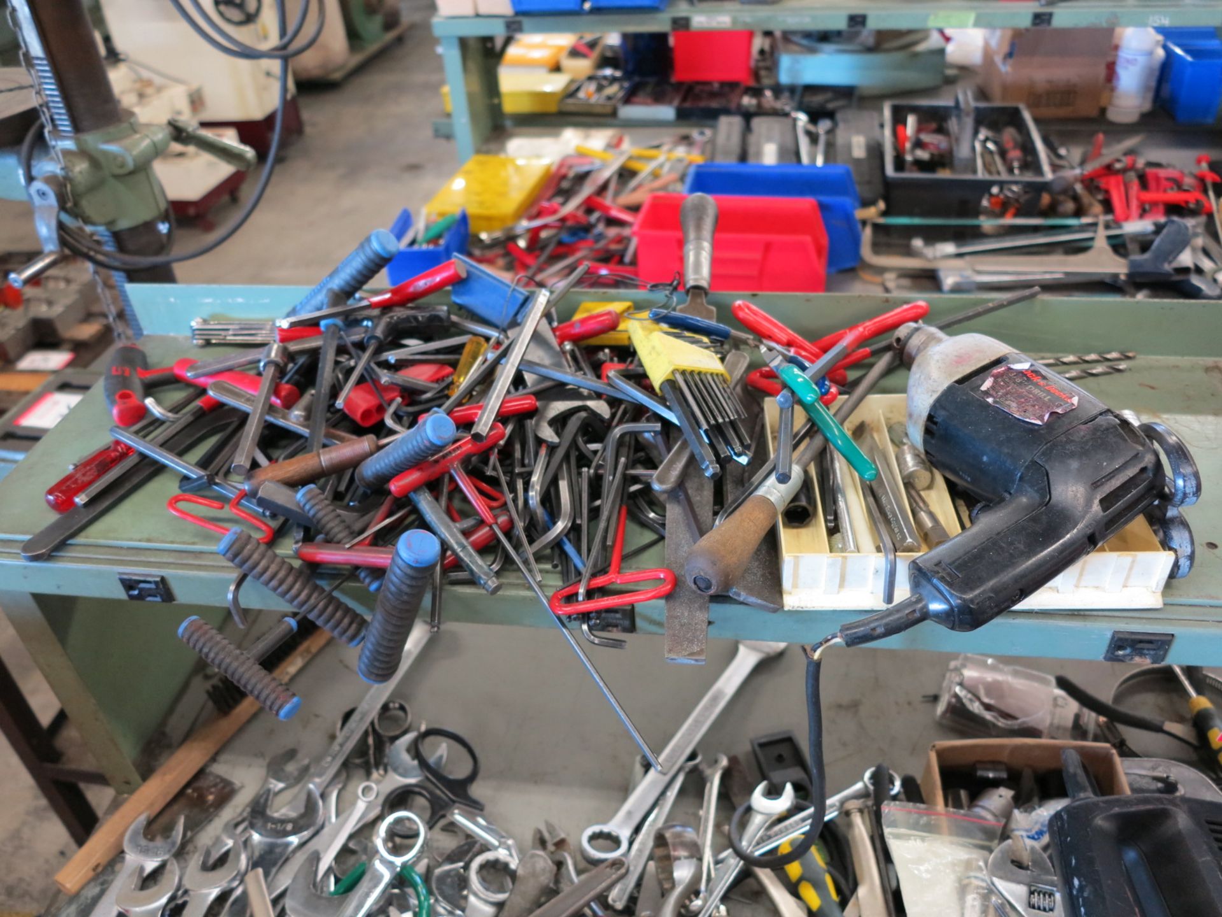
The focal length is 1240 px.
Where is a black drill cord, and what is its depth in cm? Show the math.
Position in the image: (815, 786)
Endpoints: (769, 867), (820, 661)
Apparent size = √((820 − 769)² + (867 − 661)²) = 212 px
Actual size ≈ 15.9 cm
Depth = focal length × actual size / apparent size = 1240 × 15.9 / 212 = 93.0 cm
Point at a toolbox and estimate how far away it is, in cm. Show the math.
Position in the image: (864, 567)
Endpoints: (779, 523), (1165, 582)
Apparent size = √((1165 − 779)² + (582 − 523)²) = 390 px
Actual size ≈ 28.2 cm
Depth = focal length × actual size / apparent size = 1240 × 28.2 / 390 = 89.7 cm
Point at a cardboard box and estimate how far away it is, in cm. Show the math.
Position in the image: (1018, 761)
Endpoints: (925, 763), (1118, 761)
Apparent size = √((1118 − 925)² + (763 − 761)²) = 193 px
Actual size ≈ 18.3 cm
Depth = focal length × actual size / apparent size = 1240 × 18.3 / 193 = 117.6 cm
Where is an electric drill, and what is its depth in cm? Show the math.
Position in the image: (1021, 478)
Endpoints: (849, 644), (1089, 395)
Apparent size = √((1089 − 849)² + (644 − 395)²) = 346 px
Actual size ≈ 24.2 cm
Depth = focal length × actual size / apparent size = 1240 × 24.2 / 346 = 86.7 cm
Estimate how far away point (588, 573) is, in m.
0.928
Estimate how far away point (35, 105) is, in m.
1.256
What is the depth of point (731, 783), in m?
1.255
